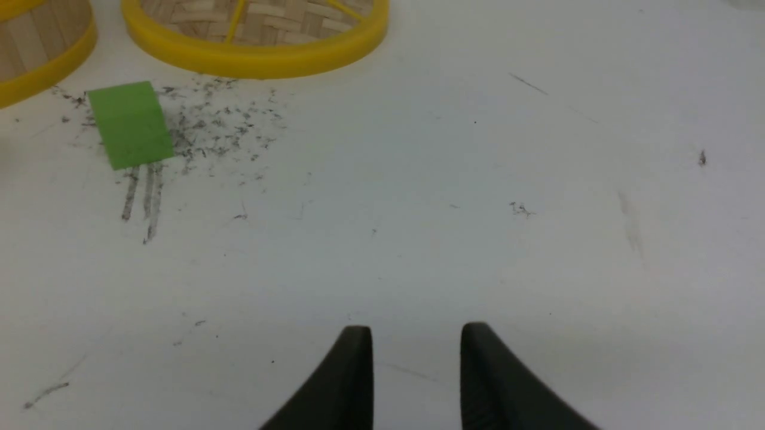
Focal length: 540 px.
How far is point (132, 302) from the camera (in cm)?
22.4
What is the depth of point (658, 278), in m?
0.26
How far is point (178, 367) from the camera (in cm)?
20.5
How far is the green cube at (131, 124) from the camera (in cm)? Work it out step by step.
Physical size ≈ 3.9 cm
Opposite edges: (121, 85), (142, 163)
Size in pixels = √((142 − 121)² + (163 − 85)²) = 81 px
Distance = focal length × physical size ÷ size in pixels = 540 × 3.9 ÷ 81 = 26.0 cm
